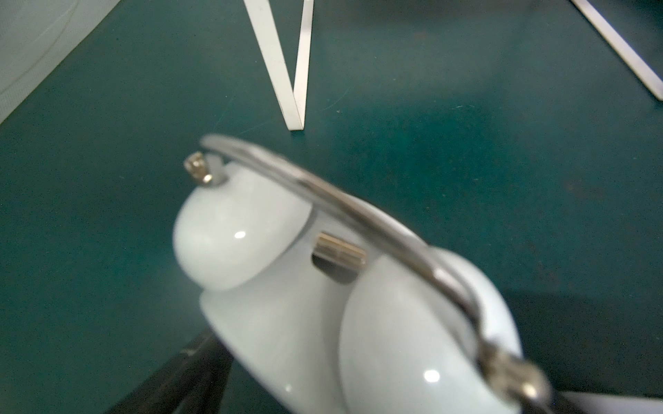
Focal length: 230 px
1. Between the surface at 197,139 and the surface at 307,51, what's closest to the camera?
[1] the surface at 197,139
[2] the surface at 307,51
[1] the surface at 197,139
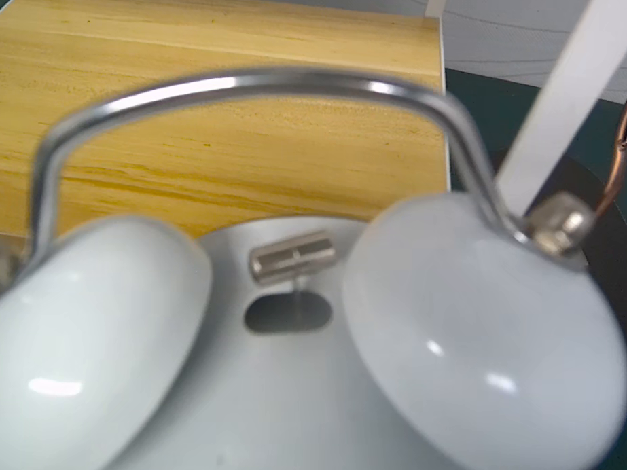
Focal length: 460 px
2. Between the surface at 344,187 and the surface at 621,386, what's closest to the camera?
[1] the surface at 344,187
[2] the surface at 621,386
[2] the surface at 621,386
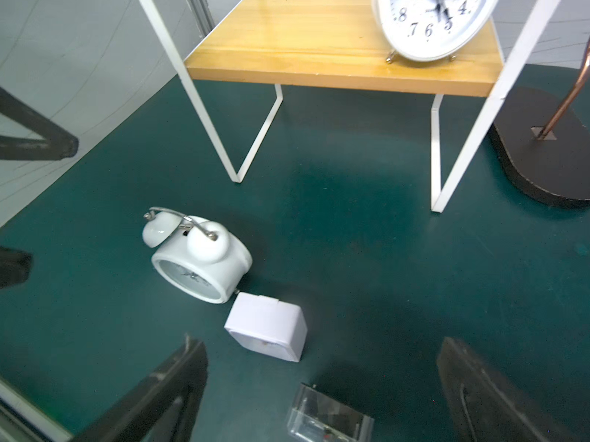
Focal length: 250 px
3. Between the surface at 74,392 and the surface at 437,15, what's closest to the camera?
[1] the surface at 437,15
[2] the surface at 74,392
[1] the surface at 437,15
